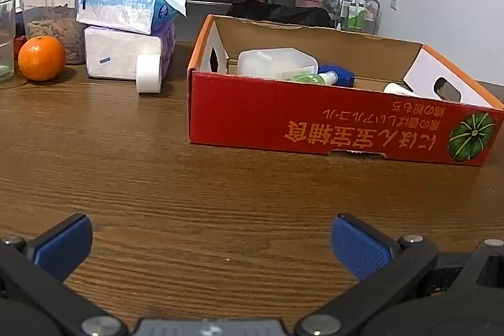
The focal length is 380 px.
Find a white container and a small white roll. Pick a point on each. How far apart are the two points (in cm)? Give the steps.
White container: pixel (274, 62), depth: about 44.0 cm
Small white roll: pixel (148, 65), depth: about 41.5 cm
Difference across the image: about 14.5 cm
Depth difference = 44.0 - 41.5 = 2.5 cm
Total distance = sqrt(difference across the image^2 + depth difference^2) = sqrt(14.5^2 + 2.5^2) = 14.7 cm
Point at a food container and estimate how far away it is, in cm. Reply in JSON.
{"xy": [48, 1], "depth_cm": 46.3}
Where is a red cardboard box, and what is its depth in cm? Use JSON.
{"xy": [232, 110], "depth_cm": 32.4}
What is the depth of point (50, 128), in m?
0.354
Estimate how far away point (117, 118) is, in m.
0.382
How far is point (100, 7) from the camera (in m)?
0.427
